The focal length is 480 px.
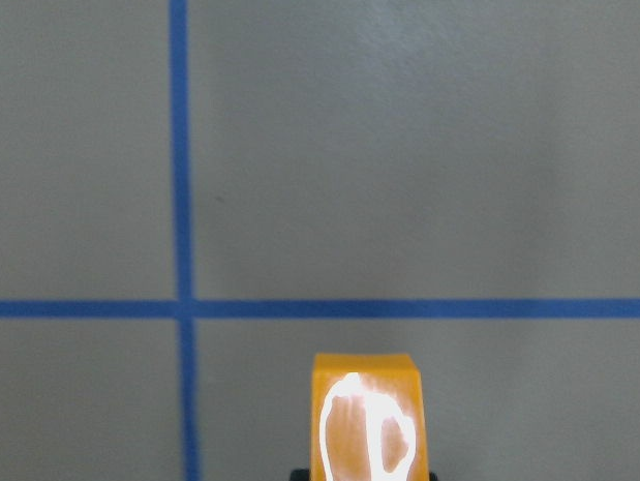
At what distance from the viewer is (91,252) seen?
0.851ft

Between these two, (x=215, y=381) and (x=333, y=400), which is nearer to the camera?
(x=333, y=400)

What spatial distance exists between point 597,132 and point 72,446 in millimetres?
320

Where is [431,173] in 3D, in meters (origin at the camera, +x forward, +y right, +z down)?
(0.241, 0.056, -0.034)

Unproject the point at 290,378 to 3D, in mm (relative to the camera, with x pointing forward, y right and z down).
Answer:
(251, -16, 72)

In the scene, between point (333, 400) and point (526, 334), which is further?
point (526, 334)

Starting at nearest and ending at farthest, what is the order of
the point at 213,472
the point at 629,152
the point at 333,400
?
the point at 333,400 < the point at 629,152 < the point at 213,472

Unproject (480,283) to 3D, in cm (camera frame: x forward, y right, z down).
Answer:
(24.1, 8.1, 2.2)

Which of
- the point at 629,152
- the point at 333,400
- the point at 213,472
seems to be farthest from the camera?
the point at 213,472

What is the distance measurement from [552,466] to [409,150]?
0.574 ft

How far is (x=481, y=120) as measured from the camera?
23.8 centimetres

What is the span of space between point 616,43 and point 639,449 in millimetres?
201

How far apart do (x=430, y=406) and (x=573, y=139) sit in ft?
0.497

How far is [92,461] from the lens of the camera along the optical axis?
26.2cm

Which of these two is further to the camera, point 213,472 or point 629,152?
point 213,472

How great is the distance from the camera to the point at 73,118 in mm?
258

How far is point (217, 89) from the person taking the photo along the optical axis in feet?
0.821

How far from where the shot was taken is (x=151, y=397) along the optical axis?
25.8 centimetres

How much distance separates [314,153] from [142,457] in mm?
188

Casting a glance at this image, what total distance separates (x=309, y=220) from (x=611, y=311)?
6.18 inches

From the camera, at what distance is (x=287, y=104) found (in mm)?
247

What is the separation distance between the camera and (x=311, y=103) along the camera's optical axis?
0.806 ft

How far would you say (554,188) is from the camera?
236 millimetres
